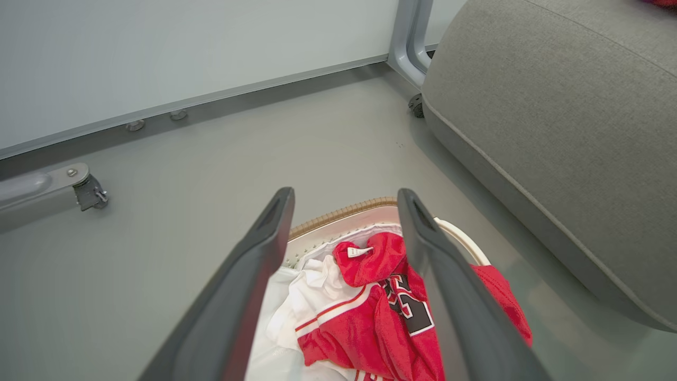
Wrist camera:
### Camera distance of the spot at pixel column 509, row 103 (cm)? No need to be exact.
37

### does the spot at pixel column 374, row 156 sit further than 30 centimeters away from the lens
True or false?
True

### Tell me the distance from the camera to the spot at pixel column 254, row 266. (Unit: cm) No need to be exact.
7

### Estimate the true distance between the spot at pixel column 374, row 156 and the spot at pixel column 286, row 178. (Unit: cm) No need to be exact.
20

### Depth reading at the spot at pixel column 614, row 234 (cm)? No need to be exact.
31

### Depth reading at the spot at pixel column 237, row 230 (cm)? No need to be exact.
45

